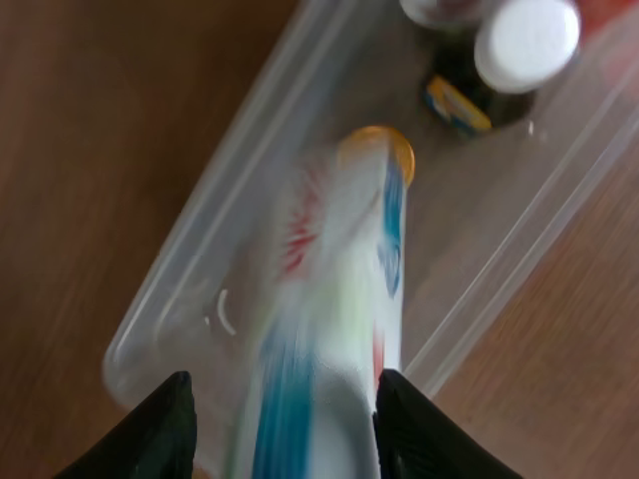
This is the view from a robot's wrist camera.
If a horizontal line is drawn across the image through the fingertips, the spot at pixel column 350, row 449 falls below it.
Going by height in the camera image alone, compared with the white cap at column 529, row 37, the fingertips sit lower.
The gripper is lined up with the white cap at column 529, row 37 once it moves 8.1 cm to the right and 7.0 cm up.
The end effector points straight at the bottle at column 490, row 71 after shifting 7.2 cm to the right and 5.9 cm up.
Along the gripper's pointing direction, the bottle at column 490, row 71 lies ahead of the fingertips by 9.3 cm.
